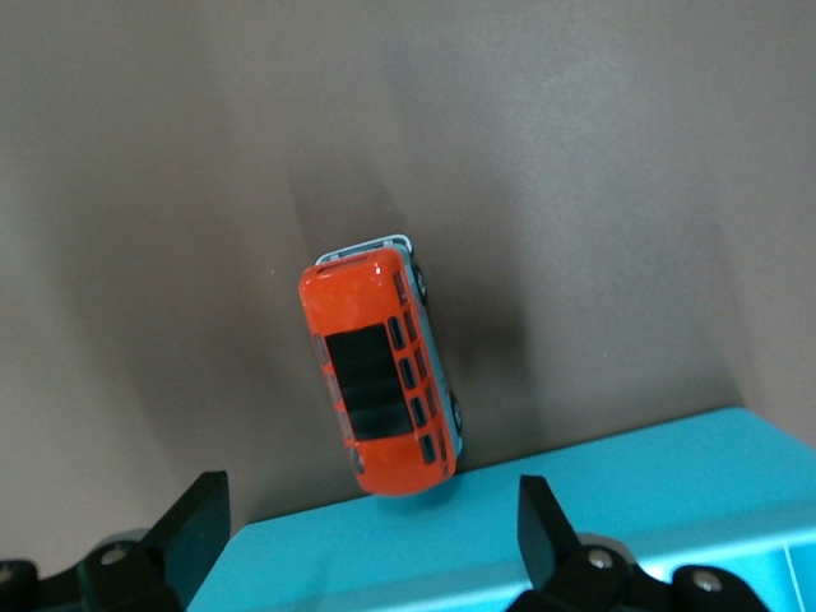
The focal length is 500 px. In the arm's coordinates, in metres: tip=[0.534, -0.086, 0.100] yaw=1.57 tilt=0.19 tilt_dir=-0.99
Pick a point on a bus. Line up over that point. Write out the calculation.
Bus: pixel (380, 374)
Spot straight below the gripper: (402, 422)
Error right in the image: about -0.009 m
Error up in the image: about 0.022 m
Image right, in the arm's axes = (cos(yaw), sin(yaw)) = (cos(1.57), sin(1.57)) = (0.001, 1.000)
Image up, in the arm's axes = (-sin(yaw), cos(yaw)) = (-1.000, 0.001)
Move = error right * image right + error up * image up = -0.009 * (0.001, 1.000) + 0.022 * (-1.000, 0.001) = (-0.022, -0.009) m
Goal = tip + move = (0.534, -0.086) + (-0.022, -0.009) = (0.512, -0.095) m
Length of the move = sqrt((-0.022)^2 + (-0.009)^2) = 0.024 m
Lined up before the move (within 0.02 m)? 0.024 >= 0.02, so no
